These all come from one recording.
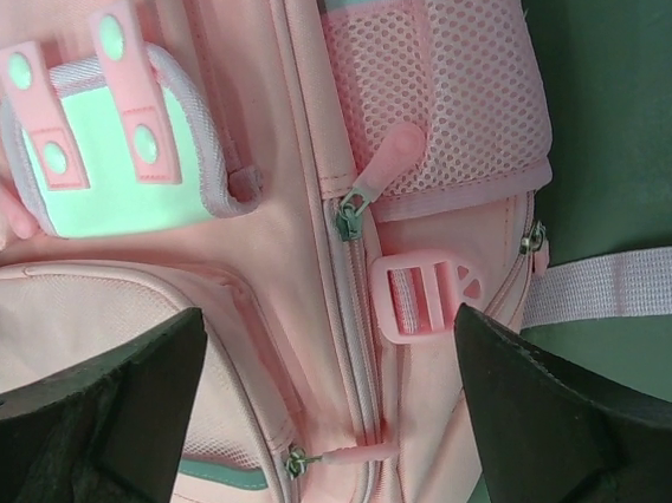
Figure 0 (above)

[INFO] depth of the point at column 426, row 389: 18 centimeters
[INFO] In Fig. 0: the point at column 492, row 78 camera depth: 15 centimeters
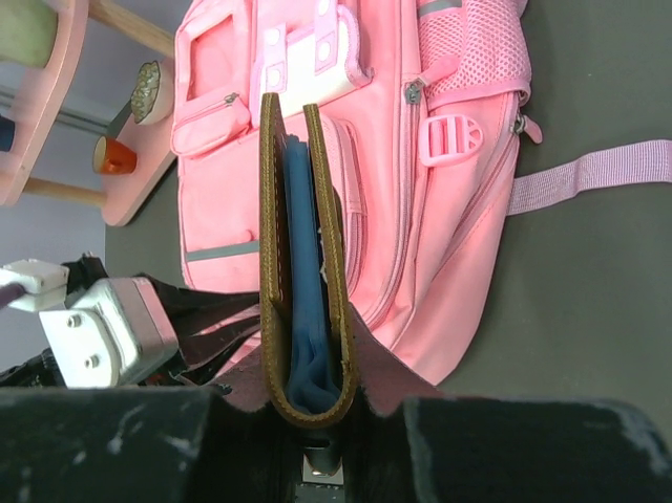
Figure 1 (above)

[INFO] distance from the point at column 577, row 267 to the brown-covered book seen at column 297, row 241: 24 centimeters
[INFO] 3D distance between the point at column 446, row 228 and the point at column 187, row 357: 18 centimeters
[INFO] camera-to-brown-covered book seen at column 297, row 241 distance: 10 centimeters
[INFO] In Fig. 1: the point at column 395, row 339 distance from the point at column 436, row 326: 3 centimeters
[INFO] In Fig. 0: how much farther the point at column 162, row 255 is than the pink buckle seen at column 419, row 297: 3 centimeters
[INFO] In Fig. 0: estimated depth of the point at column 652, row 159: 18 centimeters
